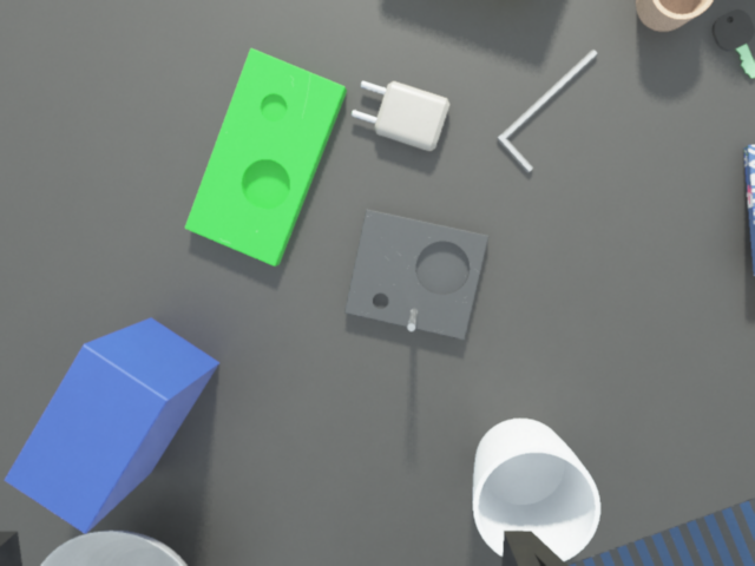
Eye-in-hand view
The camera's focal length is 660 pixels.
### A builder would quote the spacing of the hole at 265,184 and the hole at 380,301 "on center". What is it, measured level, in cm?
11 centimeters

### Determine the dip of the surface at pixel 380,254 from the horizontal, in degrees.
0 degrees

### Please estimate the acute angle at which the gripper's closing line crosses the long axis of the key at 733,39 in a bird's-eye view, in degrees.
65 degrees

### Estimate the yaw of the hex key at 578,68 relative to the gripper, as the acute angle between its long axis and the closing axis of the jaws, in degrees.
43 degrees

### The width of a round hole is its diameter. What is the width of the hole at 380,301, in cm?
1 centimeter

